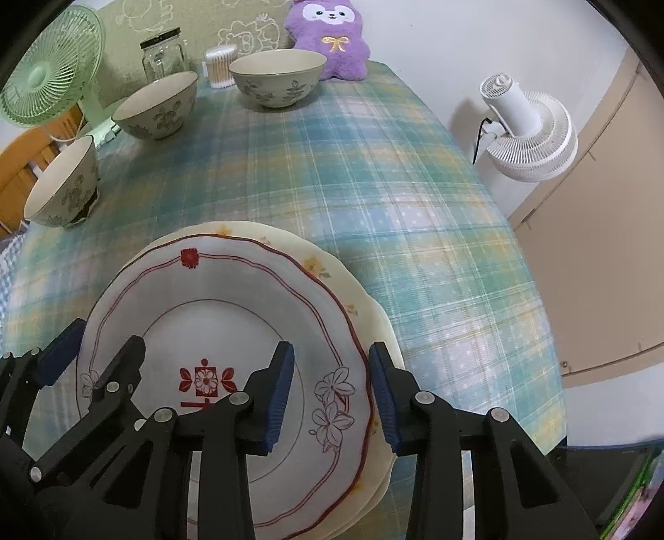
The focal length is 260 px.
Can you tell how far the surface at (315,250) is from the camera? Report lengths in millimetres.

approx. 145 millimetres

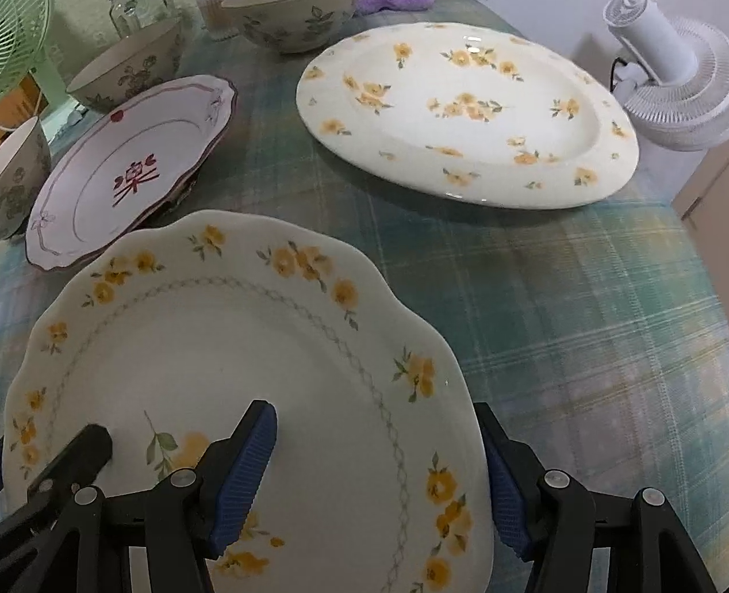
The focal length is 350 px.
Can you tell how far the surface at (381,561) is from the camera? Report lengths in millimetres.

approx. 91 millimetres

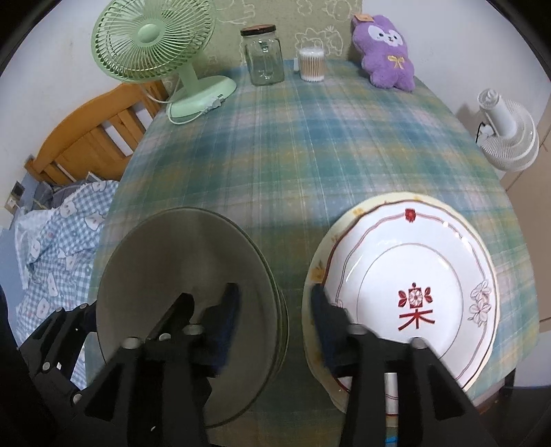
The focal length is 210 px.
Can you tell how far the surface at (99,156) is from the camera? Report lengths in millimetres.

approx. 587 millimetres

